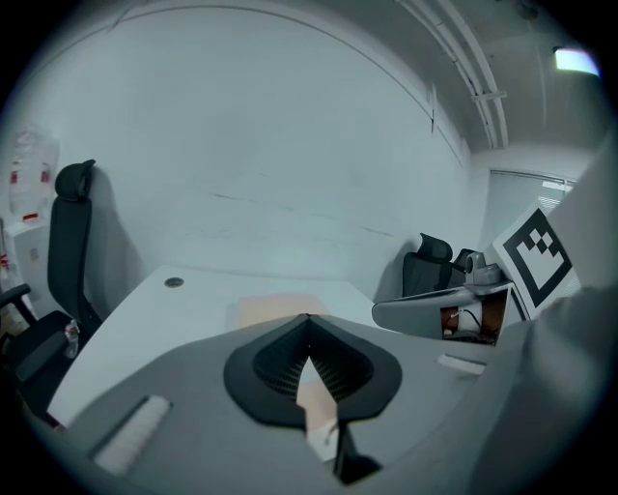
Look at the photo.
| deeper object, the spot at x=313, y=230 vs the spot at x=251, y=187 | the spot at x=313, y=230 |
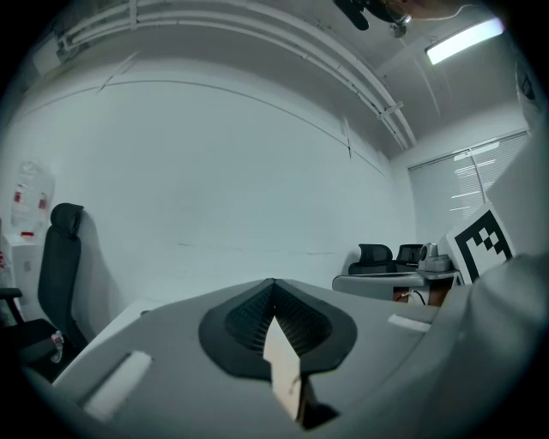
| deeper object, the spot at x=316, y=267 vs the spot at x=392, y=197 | the spot at x=392, y=197 |
